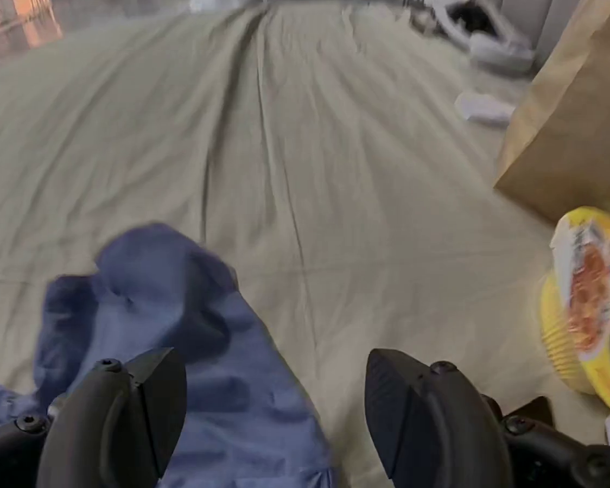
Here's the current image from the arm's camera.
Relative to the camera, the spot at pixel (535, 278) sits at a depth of 23.9 centimetres.
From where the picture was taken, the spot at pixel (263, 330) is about 20.0 centimetres away.
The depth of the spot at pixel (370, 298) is 22.1 centimetres.
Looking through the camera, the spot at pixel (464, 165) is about 31.0 centimetres away.
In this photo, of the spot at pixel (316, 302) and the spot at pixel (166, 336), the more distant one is the spot at pixel (316, 302).
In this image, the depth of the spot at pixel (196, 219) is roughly 24.6 centimetres.
